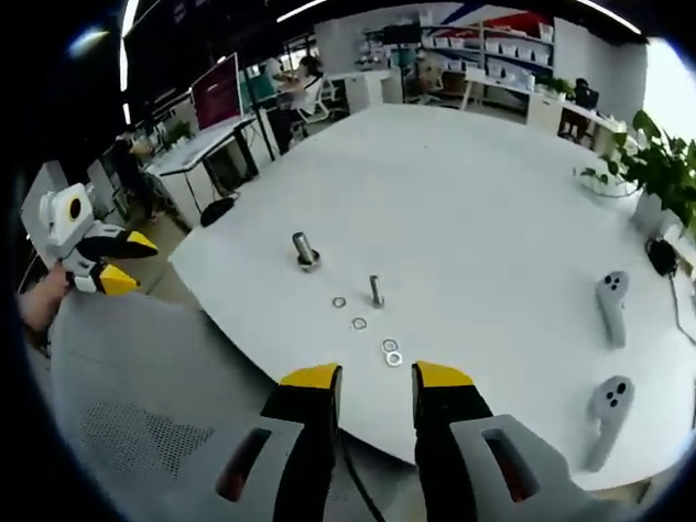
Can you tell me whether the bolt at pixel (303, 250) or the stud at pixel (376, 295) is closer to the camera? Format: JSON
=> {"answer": "stud"}
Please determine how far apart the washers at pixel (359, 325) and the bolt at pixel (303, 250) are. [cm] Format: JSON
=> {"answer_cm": 13.5}
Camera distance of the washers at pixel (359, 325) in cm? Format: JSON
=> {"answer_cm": 29.0}
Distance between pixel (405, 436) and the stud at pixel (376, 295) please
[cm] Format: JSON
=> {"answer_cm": 17.4}
